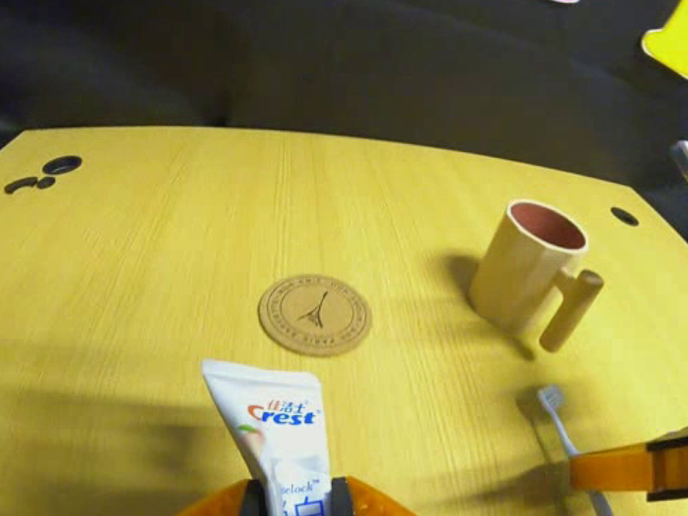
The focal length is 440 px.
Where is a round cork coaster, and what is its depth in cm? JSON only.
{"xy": [311, 306], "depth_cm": 36.4}
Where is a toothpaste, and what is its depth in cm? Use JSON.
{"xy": [268, 399], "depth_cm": 13.7}
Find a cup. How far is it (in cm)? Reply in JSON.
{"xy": [539, 246], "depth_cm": 29.6}
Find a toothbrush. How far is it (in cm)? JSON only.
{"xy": [551, 396], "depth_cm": 31.0}
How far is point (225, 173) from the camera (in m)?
0.510
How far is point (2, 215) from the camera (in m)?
0.404
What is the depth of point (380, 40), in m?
0.461
